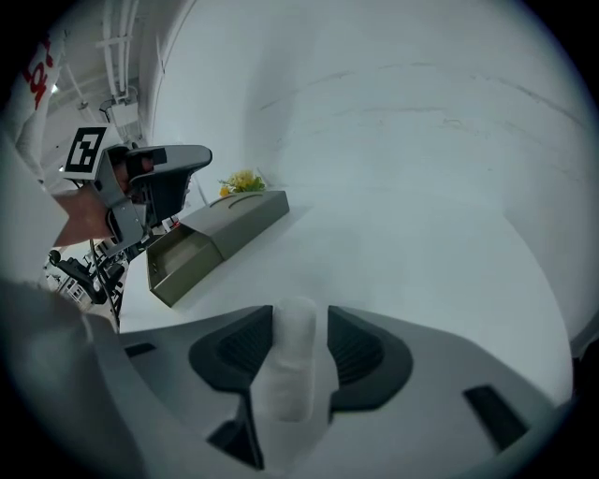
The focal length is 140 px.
Between the point at x=196, y=208 and the point at x=299, y=181, the greater distance from the camera belongs to the point at x=196, y=208.
Between the point at x=252, y=277 and the point at x=396, y=173, the greater distance from the camera belongs to the point at x=396, y=173.
Between the point at x=360, y=147 and the point at x=252, y=178, the greater distance from the camera belongs to the point at x=252, y=178.
From the point at x=252, y=178 to the point at x=360, y=147 it is 0.358 m.
Looking through the camera, the point at x=199, y=137 is about 0.701 m away.
The point at x=196, y=208 and the point at x=199, y=137 are 0.630 m apart.
